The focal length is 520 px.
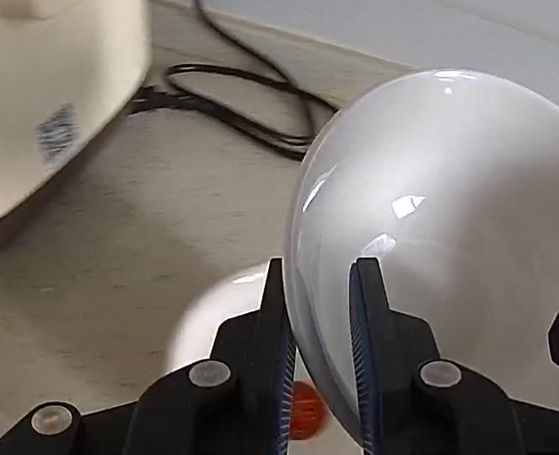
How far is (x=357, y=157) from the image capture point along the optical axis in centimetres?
13.5

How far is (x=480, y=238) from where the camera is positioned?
0.152 metres

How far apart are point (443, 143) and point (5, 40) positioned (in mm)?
175

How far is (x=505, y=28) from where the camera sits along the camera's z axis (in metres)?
0.316

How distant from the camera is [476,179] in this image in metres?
0.147

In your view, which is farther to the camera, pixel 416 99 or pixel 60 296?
pixel 60 296

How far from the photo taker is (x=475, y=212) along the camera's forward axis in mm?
150

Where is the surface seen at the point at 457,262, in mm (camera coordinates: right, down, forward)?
(54, 12, 154)

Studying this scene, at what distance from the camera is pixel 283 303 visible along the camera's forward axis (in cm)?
10.6

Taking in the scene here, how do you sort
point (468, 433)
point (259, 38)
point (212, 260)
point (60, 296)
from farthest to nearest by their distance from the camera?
1. point (259, 38)
2. point (212, 260)
3. point (60, 296)
4. point (468, 433)

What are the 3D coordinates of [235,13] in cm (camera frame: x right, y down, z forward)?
(-3.6, -16.7, 38.3)

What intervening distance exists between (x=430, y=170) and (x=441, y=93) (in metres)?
0.023

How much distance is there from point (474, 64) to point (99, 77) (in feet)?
0.838

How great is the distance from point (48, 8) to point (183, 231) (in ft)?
0.491

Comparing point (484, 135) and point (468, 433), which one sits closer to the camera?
point (468, 433)

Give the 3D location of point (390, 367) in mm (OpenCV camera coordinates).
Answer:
(18, 24, 85)

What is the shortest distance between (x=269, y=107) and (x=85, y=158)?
0.148 meters

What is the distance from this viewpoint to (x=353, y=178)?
0.452 ft

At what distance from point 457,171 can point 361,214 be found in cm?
3.2

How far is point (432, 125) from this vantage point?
0.140 meters

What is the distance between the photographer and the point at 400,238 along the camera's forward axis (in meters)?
0.154

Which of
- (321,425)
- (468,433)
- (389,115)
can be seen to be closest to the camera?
(468,433)

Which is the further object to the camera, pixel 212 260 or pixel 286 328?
pixel 212 260
